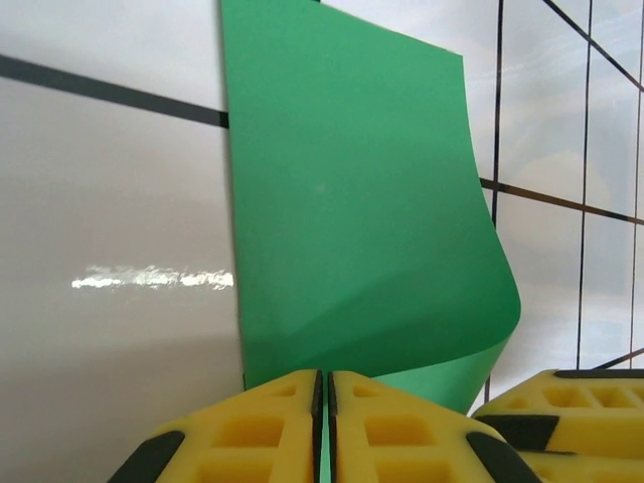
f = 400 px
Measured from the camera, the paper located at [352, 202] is 0.122 m away.
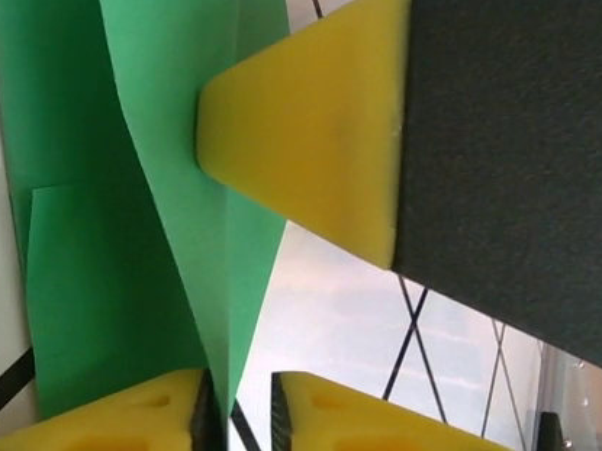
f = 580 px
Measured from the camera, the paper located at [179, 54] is 0.088 m away.
